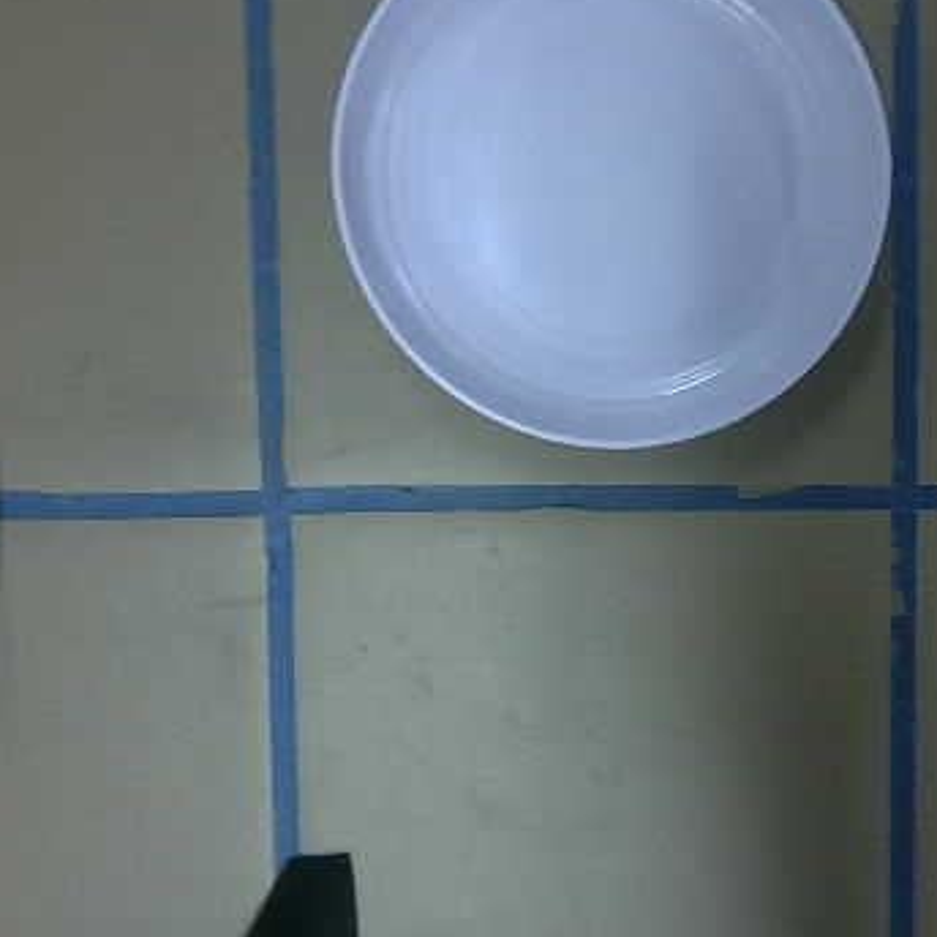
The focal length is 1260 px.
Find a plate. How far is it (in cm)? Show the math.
Position in the image: (611, 170)
Endpoints: (333, 167), (889, 167)
Size in the image = 889 - 333 = 556 px
True size ≈ 20.2 cm
Distance from the camera = focal length × true size / size in the image = 1260 × 20.2 / 556 = 45.8 cm
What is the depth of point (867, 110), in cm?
45.8
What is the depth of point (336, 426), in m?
0.49
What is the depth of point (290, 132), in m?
0.48
